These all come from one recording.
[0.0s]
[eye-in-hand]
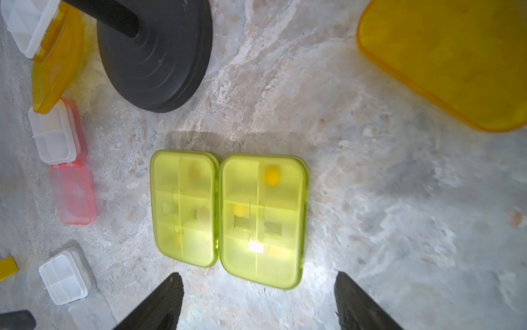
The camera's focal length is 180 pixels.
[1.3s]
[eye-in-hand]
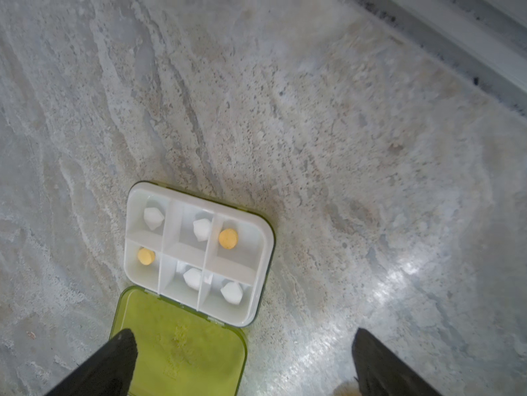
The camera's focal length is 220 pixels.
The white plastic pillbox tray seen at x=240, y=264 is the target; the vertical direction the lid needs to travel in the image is up.
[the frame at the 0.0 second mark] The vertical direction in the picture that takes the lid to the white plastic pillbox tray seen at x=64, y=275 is down.
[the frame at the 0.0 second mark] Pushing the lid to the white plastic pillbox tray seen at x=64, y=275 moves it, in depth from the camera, farther
